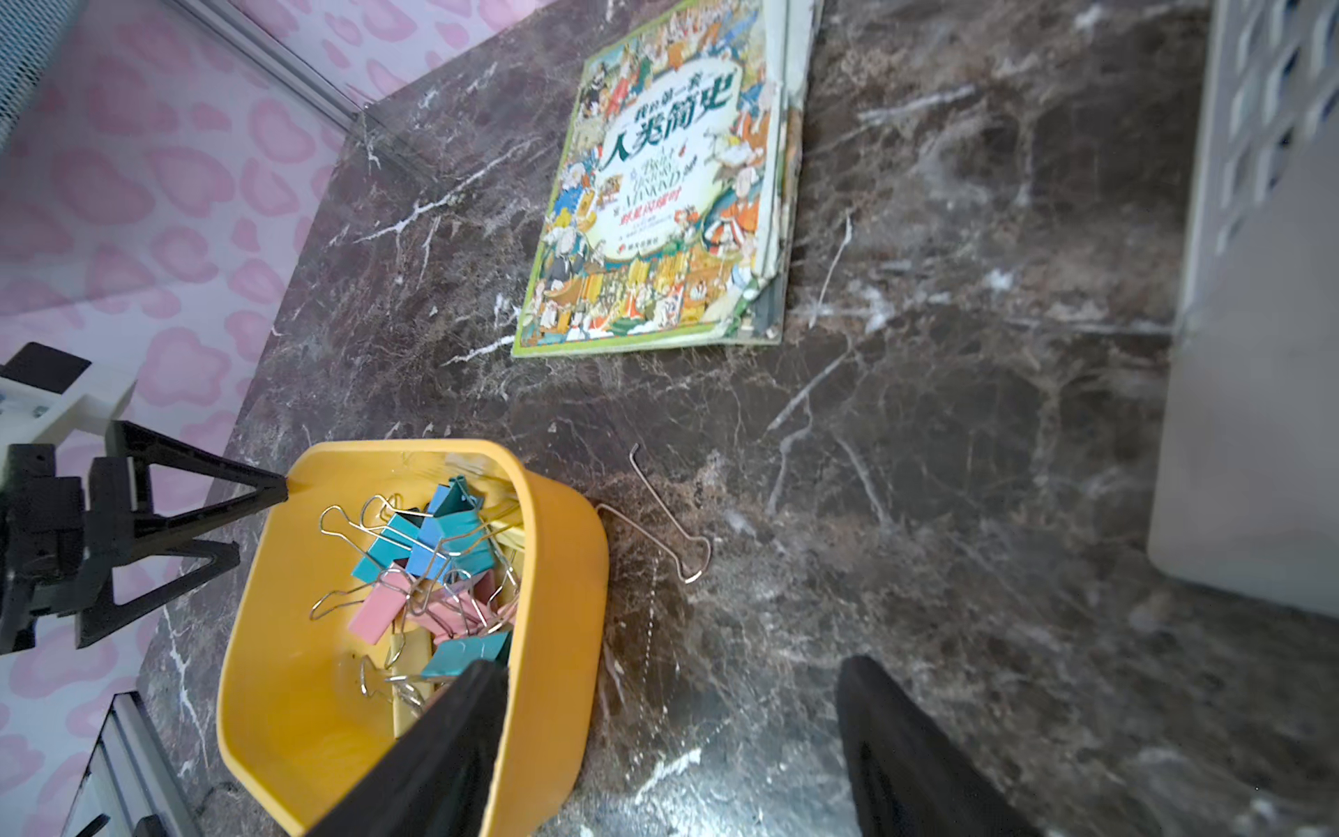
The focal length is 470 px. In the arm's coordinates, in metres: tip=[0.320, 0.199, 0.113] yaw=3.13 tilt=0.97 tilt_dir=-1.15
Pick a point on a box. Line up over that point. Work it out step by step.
Box: at (565, 615)
Where the gripper would land: (808, 661)
Gap right in the image: about -0.084 m
Gap up in the image: about 0.014 m
Image right, in the arm's axes = (cos(yaw), sin(yaw)) = (cos(3.13), sin(3.13)) = (-1.000, 0.012)
Image up, in the arm's axes = (-sin(yaw), cos(yaw)) = (-0.012, -1.000)
Move = gap right * image right + gap up * image up = -0.084 * (-1.000, 0.012) + 0.014 * (-0.012, -1.000) = (0.084, -0.015) m
New position = tip + move = (0.320, 0.199) + (0.084, -0.015) = (0.404, 0.184) m
Distance to move = sqrt(0.084^2 + (-0.015)^2) = 0.085 m
Lined up before moving (within 0.02 m)? 0.085 >= 0.02, so no
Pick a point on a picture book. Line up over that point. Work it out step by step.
Picture book: at (667, 180)
Where the gripper would land: (808, 661)
Gap right in the image: about -0.053 m
Gap up in the image: about 0.237 m
Image right, in the arm's axes = (cos(yaw), sin(yaw)) = (cos(3.13), sin(3.13)) = (-1.000, 0.012)
Image up, in the arm's axes = (-sin(yaw), cos(yaw)) = (-0.012, -1.000)
Move = gap right * image right + gap up * image up = -0.053 * (-1.000, 0.012) + 0.237 * (-0.012, -1.000) = (0.050, -0.238) m
New position = tip + move = (0.320, 0.199) + (0.050, -0.238) = (0.370, -0.039) m
Distance to move = sqrt(0.050^2 + (-0.238)^2) = 0.243 m
Lined up before moving (within 0.02 m)? 0.243 >= 0.02, so no
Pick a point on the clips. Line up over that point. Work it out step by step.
Clips: at (434, 550)
Where the gripper would land: (808, 661)
Gap right in the image: about -0.201 m
Gap up in the image: about 0.047 m
Image right, in the arm's axes = (cos(yaw), sin(yaw)) = (cos(3.13), sin(3.13)) = (-1.000, 0.012)
Image up, in the arm's axes = (-sin(yaw), cos(yaw)) = (-0.012, -1.000)
Move = gap right * image right + gap up * image up = -0.201 * (-1.000, 0.012) + 0.047 * (-0.012, -1.000) = (0.200, -0.049) m
New position = tip + move = (0.320, 0.199) + (0.200, -0.049) = (0.520, 0.150) m
Distance to move = sqrt(0.200^2 + (-0.049)^2) = 0.206 m
Lined up before moving (within 0.02 m)? 0.206 >= 0.02, so no
